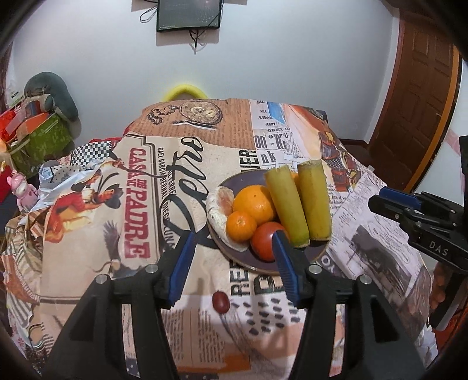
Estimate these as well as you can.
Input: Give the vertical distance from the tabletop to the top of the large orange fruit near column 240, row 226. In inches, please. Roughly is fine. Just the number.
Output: 2
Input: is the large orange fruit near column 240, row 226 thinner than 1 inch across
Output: nope
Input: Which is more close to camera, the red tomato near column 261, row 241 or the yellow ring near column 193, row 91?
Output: red tomato
